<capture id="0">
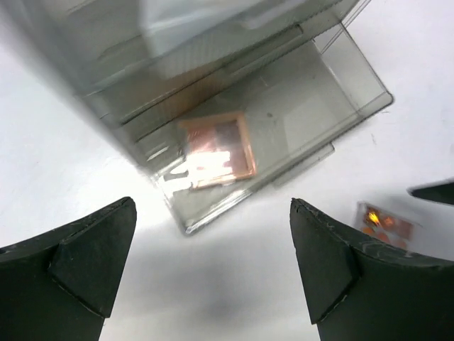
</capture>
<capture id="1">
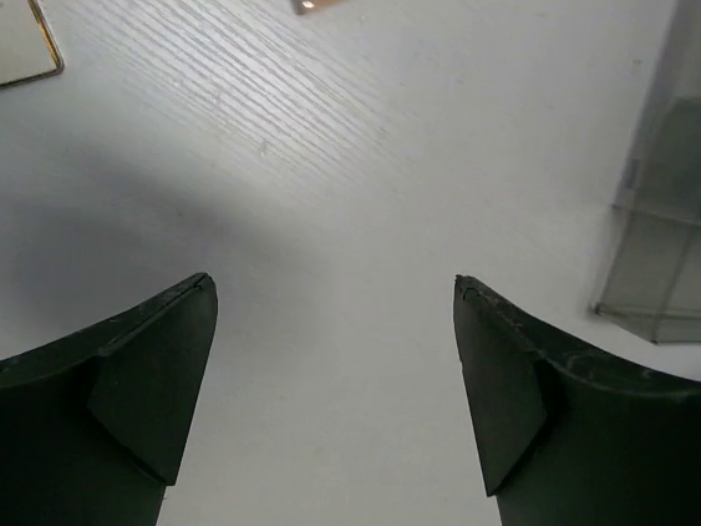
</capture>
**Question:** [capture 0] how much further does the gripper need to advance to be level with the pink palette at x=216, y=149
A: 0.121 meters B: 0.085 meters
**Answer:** A: 0.121 meters

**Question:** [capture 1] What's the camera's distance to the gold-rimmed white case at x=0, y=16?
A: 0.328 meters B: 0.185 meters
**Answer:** B: 0.185 meters

